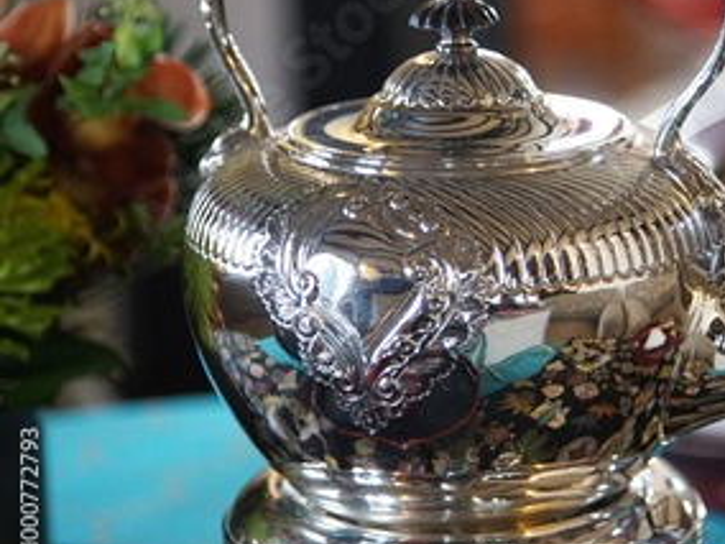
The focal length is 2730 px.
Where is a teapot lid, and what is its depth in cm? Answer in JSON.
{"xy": [455, 108], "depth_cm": 93.3}
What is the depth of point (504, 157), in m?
0.92
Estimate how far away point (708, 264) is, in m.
0.96
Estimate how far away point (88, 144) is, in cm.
105.6
